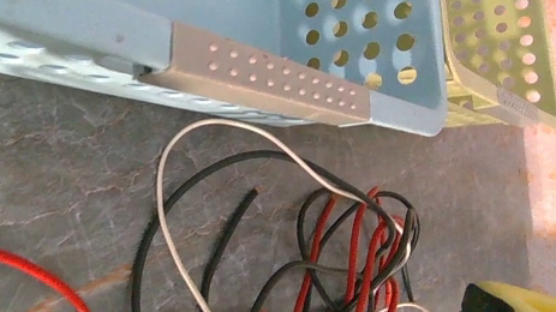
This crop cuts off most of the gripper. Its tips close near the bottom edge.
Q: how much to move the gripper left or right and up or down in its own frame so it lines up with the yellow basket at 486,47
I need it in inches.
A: Right by 8.3in, down by 1.2in.
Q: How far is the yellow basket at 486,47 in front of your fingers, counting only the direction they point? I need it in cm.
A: 30.4cm.
